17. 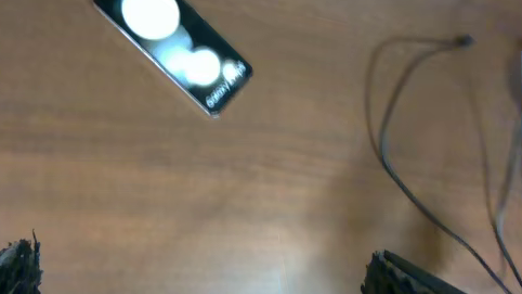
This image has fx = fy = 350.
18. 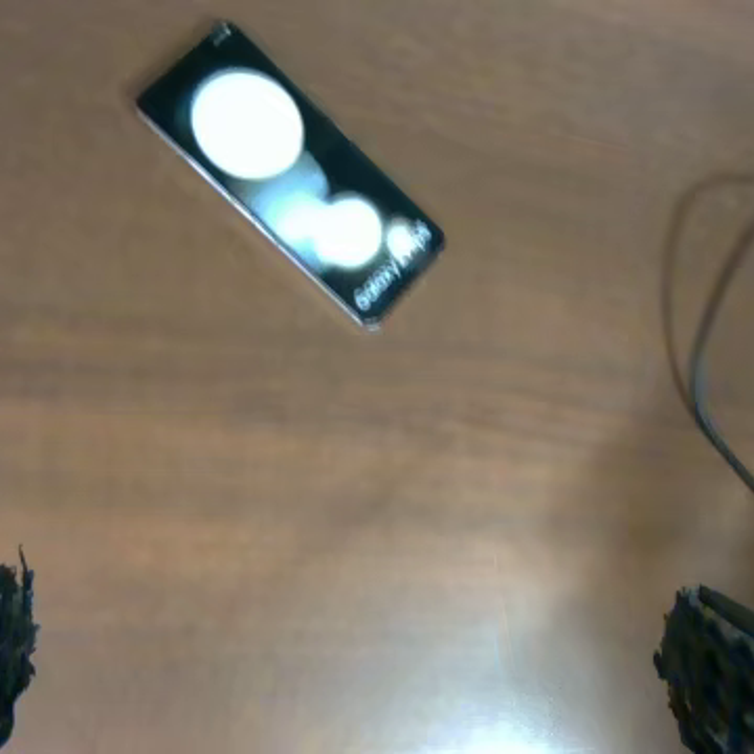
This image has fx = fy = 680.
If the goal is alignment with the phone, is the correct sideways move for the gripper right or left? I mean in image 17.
left

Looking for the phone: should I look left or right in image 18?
left

